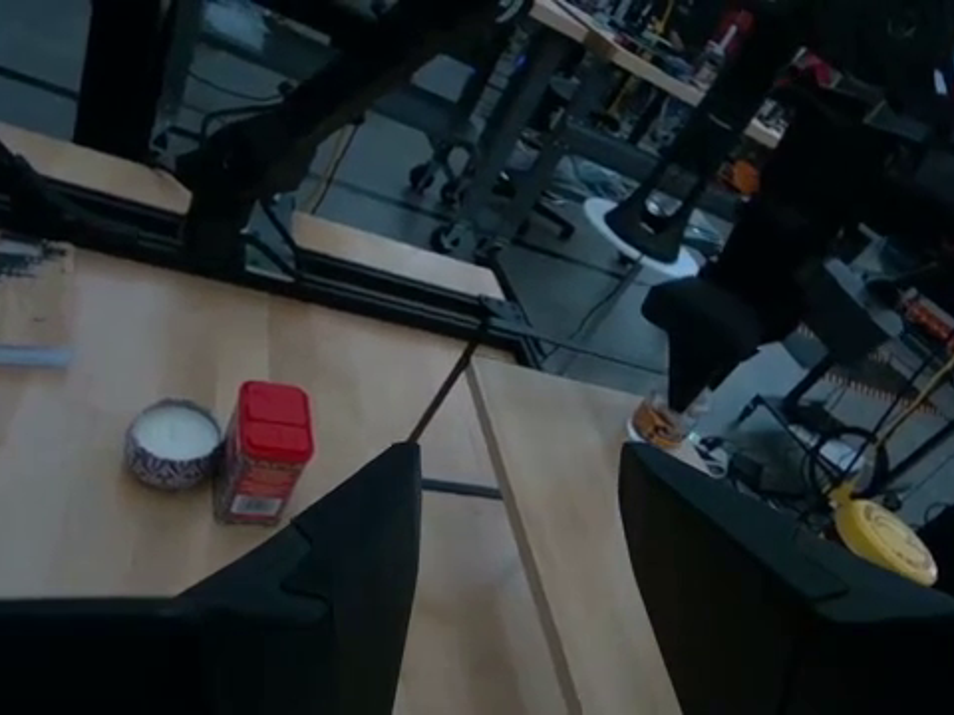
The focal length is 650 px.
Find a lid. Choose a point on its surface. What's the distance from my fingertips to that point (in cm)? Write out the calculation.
Where the fingertips would meet: at (524, 470), depth ~ 10.9 cm
Lid: at (277, 404), depth ~ 43.4 cm
Forward = object depth - fingertip depth = 43.4 - 10.9 = 32.5 cm
Right of the fingertips ~ -13.5 cm
Down from the fingertips ~ 1.1 cm
Total distance = sqrt(forward**2 + right**2 + down**2) = sqrt(32.5**2 + (-13.5)**2 + 1.1**2) = 35.2 cm
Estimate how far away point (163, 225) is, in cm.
65.3
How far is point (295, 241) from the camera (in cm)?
72.4
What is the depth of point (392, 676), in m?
0.085
